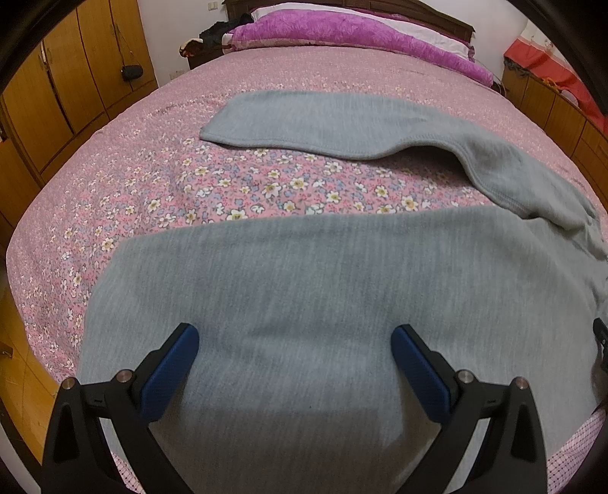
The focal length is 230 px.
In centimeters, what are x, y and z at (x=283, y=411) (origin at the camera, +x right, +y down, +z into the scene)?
(-0.4, 6.1, 7.9)

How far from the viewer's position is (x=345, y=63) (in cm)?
42.5

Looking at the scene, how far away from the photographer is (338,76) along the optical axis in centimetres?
31.0

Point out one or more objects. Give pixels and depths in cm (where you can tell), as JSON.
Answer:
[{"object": "pink flowered cover", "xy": [125, 160], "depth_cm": 18.3}, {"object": "purple quilted pillows", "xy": [353, 36]}]

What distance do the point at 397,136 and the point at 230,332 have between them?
0.644 feet

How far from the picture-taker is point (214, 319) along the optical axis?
0.10m

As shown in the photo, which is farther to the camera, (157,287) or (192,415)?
(157,287)

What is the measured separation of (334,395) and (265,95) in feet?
1.02

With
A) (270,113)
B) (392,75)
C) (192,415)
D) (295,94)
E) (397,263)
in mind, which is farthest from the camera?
(392,75)

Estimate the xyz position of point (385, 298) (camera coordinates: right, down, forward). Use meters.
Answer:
(0.042, 0.019, 0.102)

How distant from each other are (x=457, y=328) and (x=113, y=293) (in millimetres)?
194

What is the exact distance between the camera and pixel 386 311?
100 mm

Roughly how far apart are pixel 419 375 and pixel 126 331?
0.474ft

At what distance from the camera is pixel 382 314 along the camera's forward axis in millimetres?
100

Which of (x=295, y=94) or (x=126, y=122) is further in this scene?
(x=126, y=122)

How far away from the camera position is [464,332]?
9.0 centimetres

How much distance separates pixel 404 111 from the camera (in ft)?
0.68

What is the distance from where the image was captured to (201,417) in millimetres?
76
